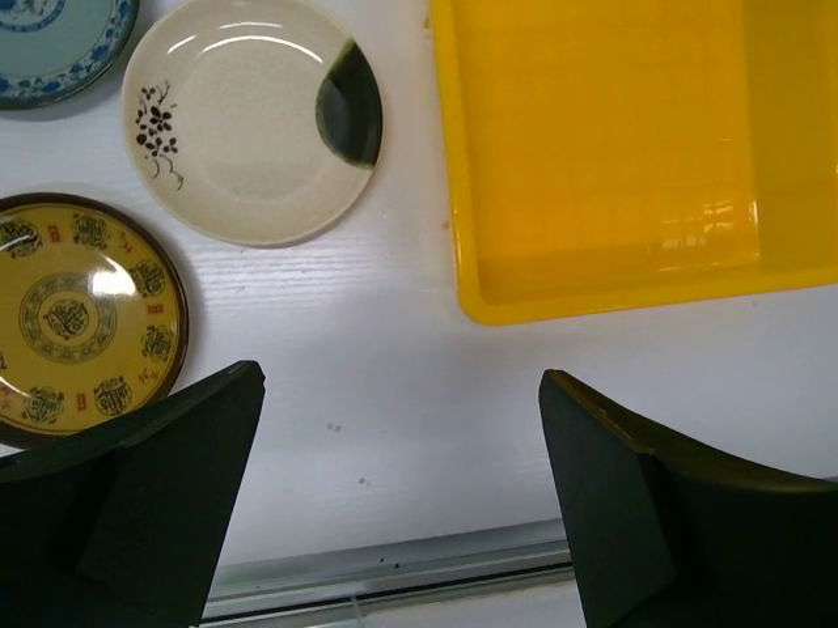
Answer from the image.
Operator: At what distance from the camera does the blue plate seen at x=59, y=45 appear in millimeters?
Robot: 298 millimeters
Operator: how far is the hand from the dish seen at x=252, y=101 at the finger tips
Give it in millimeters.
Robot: 246 millimeters
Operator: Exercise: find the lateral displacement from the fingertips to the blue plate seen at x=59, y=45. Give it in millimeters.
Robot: 207 millimeters to the left
